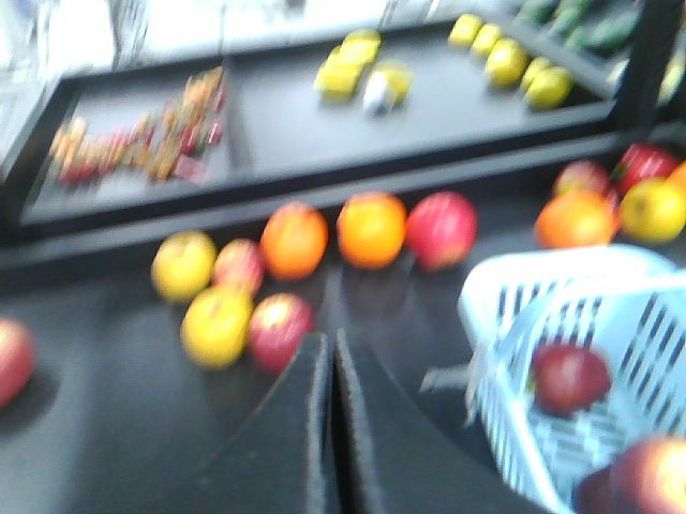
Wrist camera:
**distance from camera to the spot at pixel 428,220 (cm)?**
Roughly 71.1 centimetres

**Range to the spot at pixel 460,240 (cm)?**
Roughly 70.3 centimetres

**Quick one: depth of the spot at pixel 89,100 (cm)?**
Roughly 138.8 centimetres

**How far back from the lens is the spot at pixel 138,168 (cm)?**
Roughly 105.3 centimetres

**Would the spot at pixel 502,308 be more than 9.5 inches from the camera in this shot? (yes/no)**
Yes

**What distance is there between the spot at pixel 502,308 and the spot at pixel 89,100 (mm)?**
Roughly 1237 millimetres

